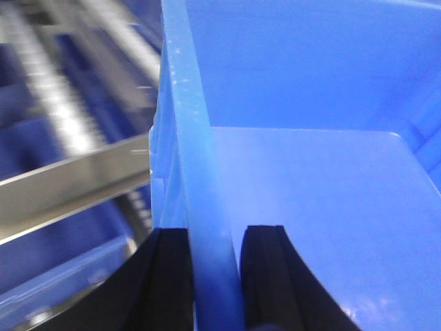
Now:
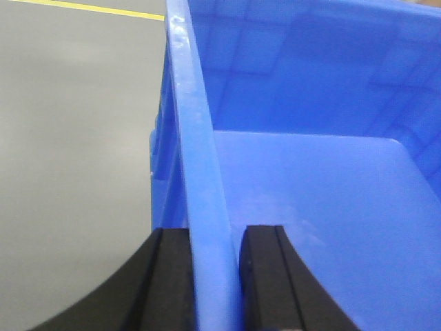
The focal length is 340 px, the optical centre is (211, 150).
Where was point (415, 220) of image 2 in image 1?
[422, 223]
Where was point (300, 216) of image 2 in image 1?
[305, 221]
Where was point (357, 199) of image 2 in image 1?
[363, 203]
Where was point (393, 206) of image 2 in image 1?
[399, 209]
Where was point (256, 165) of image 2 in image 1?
[259, 169]
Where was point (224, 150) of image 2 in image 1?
[226, 153]
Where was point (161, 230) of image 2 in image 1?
on the gripper
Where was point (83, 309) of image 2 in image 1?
on the gripper
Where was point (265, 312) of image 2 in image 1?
on the gripper
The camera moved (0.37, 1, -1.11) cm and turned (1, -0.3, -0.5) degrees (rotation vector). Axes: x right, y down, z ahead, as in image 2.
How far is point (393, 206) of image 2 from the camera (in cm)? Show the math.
Same point in image 1: (399, 209)
Lens distortion: small
Corrected for the turn = (399, 209) rotated by (-1, 0.3, 0.5) degrees = (401, 217)
Parallax in y = 217 - 206 = 11 px
Pixels from centre = 217 - 150 = 67 px
Depth = (focal length × move down - pixels from centre × move ahead) / parallax = (340 × 1 - 67 × (-1.11)) / 11 = (340 - (-74.37)) / 11 = 414.37 / 11 = 37.7 cm
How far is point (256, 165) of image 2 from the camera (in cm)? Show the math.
Same point in image 1: (259, 169)
Lens distortion: small
Corrected for the turn = (259, 169) rotated by (-1, 0.3, 0.5) degrees = (261, 175)
Parallax in y = 175 - 165 = 10 px
Pixels from centre = 175 - 150 = 25 px
Depth = (focal length × move down - pixels from centre × move ahead) / parallax = (340 × 1 - 25 × (-1.11)) / 10 = (340 - (-27.75)) / 10 = 367.75 / 10 = 36.8 cm
